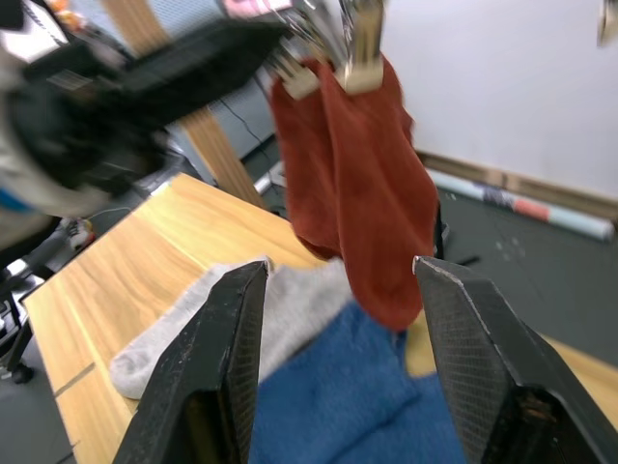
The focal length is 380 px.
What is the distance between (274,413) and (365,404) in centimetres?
6.8

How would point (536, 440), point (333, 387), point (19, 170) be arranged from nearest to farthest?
point (536, 440)
point (19, 170)
point (333, 387)

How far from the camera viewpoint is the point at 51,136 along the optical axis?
0.462 ft

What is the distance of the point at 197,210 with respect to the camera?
1.776ft

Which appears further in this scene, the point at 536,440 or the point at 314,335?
the point at 314,335

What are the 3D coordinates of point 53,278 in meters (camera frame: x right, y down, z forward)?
(-0.385, 0.070, 0.559)

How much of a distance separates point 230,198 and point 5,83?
0.393 meters

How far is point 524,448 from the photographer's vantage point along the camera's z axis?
6.1 centimetres

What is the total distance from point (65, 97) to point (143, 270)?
0.386 meters

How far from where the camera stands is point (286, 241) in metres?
0.423

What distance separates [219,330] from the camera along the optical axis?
0.069m

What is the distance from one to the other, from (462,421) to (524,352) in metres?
0.023

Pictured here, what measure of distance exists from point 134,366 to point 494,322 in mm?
382

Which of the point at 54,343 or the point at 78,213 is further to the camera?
the point at 54,343

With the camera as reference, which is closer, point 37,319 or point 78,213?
point 78,213

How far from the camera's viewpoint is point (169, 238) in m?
0.517

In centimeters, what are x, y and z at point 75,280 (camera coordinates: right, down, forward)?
(-33.3, 6.9, 53.1)

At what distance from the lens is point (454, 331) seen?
0.256ft

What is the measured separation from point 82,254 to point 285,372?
1.443 ft

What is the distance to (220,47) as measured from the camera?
0.140 metres

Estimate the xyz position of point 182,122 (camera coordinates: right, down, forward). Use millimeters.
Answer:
(-53, -45, 154)

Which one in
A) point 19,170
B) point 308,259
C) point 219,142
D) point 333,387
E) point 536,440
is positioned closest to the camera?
point 536,440

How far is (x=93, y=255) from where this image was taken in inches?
22.14
